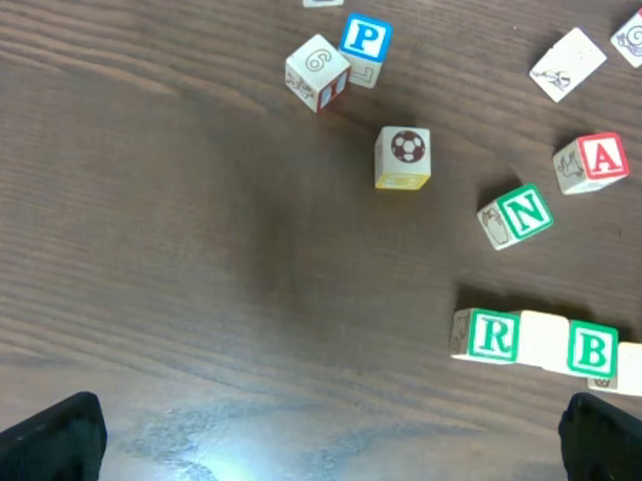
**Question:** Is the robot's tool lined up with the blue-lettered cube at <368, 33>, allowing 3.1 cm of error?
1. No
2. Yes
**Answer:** 1.

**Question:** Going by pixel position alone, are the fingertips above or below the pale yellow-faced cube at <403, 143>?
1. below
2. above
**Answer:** 1.

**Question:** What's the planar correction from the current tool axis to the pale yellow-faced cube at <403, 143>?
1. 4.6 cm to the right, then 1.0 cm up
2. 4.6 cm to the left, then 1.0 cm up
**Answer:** 1.

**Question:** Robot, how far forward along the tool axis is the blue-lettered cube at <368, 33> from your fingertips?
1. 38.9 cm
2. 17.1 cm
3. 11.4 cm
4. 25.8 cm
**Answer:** 4.

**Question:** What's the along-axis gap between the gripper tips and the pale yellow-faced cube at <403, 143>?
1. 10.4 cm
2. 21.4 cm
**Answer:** 2.

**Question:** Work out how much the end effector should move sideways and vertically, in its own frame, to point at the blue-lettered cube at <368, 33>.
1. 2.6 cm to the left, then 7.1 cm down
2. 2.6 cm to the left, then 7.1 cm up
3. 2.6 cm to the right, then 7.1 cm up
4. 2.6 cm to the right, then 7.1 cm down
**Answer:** 3.

